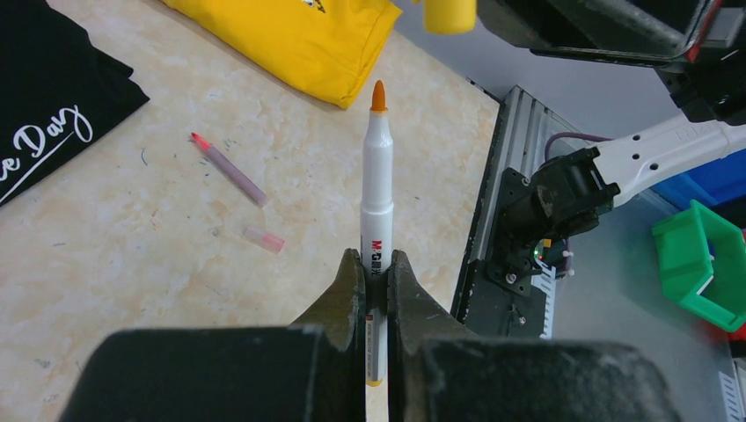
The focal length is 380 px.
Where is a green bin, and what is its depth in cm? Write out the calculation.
Pixel: (700, 243)
Edge pixels: (692, 200), (713, 324)
Size in the image = √((713 − 692)² + (324 − 200)²) = 126 px
Physical size ≈ 20.2 cm
Distance from the camera = focal length × physical size ÷ size in the image = 380 × 20.2 ÷ 126 = 60.9 cm
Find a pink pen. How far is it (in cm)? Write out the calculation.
Pixel: (223, 164)
Edge pixels: (191, 133), (265, 203)
Size in the image = √((265 − 191)² + (203 − 133)²) = 102 px
Physical size ≈ 10.5 cm
Distance from the camera = focal length × physical size ÷ size in the image = 380 × 10.5 ÷ 102 = 39.1 cm
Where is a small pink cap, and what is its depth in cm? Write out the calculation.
Pixel: (262, 237)
Edge pixels: (244, 230), (281, 247)
Size in the image = √((281 − 244)² + (247 − 230)²) = 41 px
Physical size ≈ 4.0 cm
Distance from the camera = focal length × physical size ÷ size in the image = 380 × 4.0 ÷ 41 = 37.1 cm
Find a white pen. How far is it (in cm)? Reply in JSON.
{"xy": [376, 206], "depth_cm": 10.9}
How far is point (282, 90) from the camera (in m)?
0.473
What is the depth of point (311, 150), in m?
0.454
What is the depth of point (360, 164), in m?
0.477
